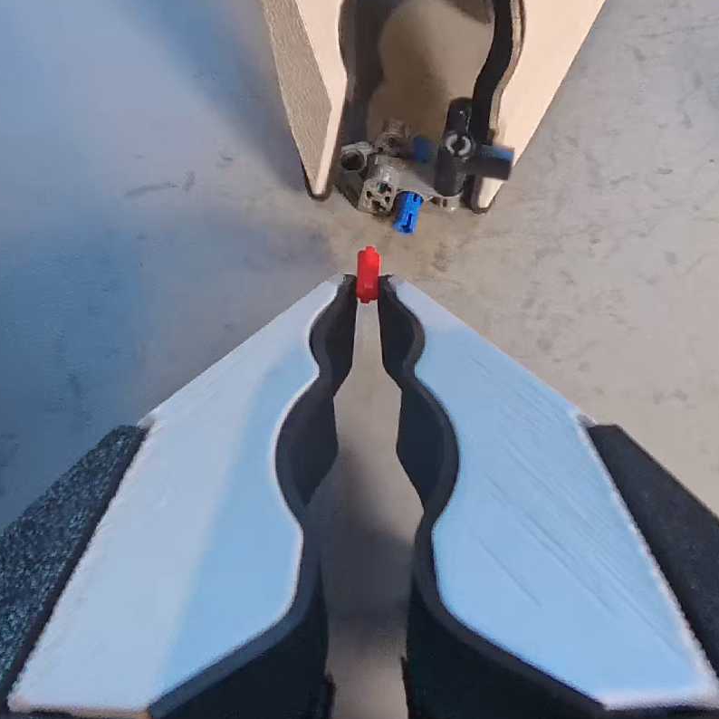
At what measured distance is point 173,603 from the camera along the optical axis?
7.2cm

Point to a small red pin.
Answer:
[367, 274]

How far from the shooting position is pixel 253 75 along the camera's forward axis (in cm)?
18.2

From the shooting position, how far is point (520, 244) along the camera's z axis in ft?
0.571

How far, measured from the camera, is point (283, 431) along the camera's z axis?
95 millimetres

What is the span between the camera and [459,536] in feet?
0.260

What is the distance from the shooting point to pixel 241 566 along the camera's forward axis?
0.076 meters

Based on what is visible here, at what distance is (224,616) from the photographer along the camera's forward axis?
0.071 meters
